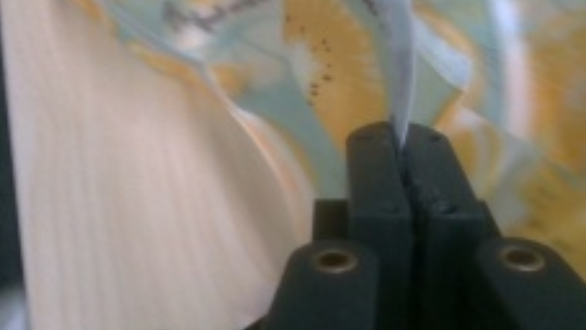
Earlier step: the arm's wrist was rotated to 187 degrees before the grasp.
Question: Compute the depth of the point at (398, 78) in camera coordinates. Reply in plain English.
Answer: Approximately 108 mm.

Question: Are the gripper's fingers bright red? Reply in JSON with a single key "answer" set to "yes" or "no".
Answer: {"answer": "no"}

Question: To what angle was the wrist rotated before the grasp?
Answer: The wrist was rotated to 187 degrees.

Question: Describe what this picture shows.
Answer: A black two-fingered gripper is pinching the edge of a shiny, fruit-patterned sheet or package over a pale, wood-grained surface.

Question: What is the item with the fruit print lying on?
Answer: It is lying on a pale surface with a wood-like grain.

